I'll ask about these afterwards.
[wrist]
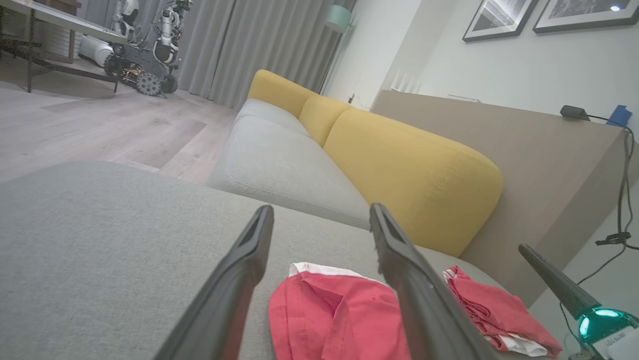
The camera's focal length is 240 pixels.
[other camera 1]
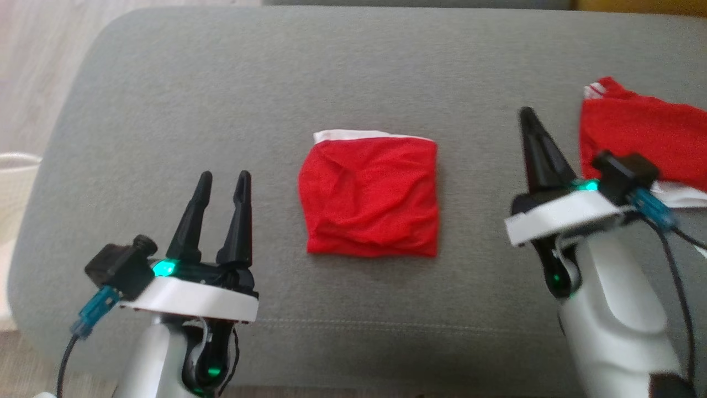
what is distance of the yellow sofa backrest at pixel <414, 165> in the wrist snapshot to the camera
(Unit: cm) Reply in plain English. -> 84.5 centimetres, roughly.
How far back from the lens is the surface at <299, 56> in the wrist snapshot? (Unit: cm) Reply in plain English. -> It's 336.3 centimetres away.
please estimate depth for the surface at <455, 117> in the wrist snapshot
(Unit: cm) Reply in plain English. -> About 115.6 centimetres.
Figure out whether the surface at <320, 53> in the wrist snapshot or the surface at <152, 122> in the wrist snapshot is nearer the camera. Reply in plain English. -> the surface at <152, 122> in the wrist snapshot
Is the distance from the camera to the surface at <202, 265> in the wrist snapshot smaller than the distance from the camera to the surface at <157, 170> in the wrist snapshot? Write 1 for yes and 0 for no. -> 1
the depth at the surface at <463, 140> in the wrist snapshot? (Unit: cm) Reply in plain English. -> Approximately 107.3 centimetres.
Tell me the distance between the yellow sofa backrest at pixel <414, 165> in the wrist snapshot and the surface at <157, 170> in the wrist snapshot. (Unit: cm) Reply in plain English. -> 115.4 centimetres
